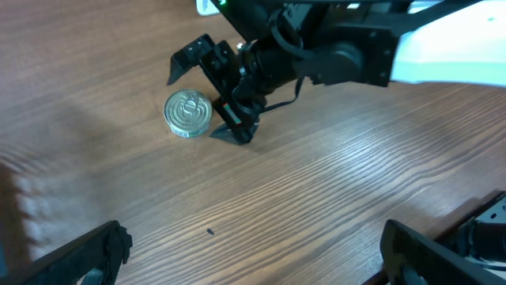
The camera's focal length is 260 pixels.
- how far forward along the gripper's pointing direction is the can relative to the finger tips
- 319 millimetres
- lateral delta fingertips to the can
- 103 millimetres left
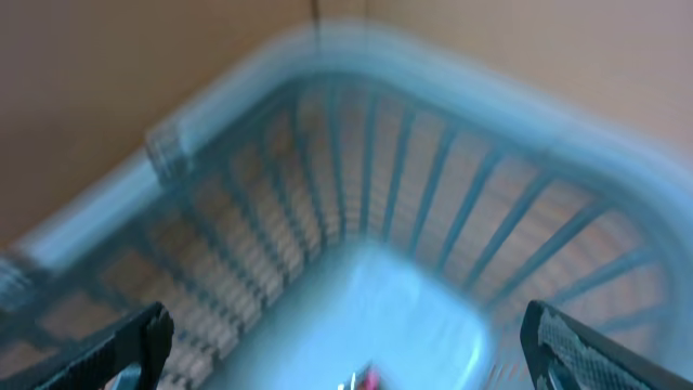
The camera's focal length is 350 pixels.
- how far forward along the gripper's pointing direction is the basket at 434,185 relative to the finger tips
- 206 millimetres
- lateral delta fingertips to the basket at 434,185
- 76 millimetres right
